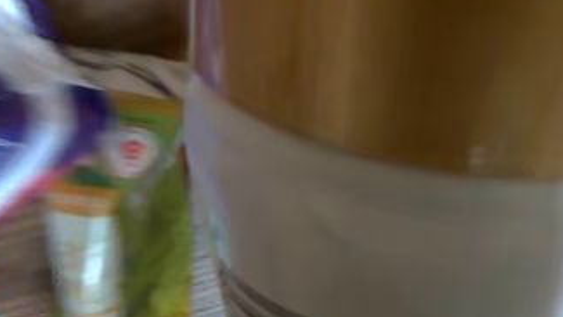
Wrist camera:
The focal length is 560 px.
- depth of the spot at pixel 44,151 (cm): 13.0
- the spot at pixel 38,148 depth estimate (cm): 12.8
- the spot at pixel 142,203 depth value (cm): 18.8
